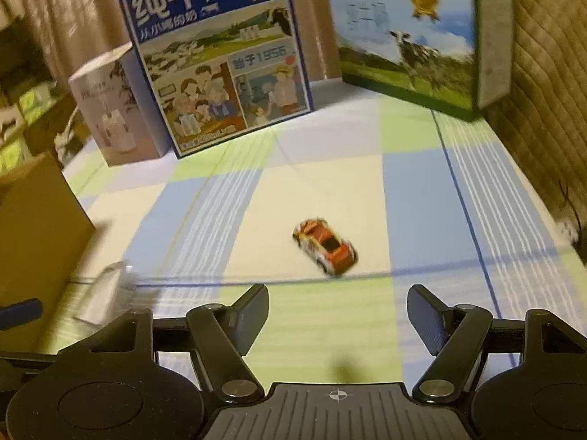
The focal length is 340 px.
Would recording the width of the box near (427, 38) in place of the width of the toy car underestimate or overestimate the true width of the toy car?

overestimate

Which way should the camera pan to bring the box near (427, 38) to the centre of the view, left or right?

right

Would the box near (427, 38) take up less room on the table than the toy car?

no

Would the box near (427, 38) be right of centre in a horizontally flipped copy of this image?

no

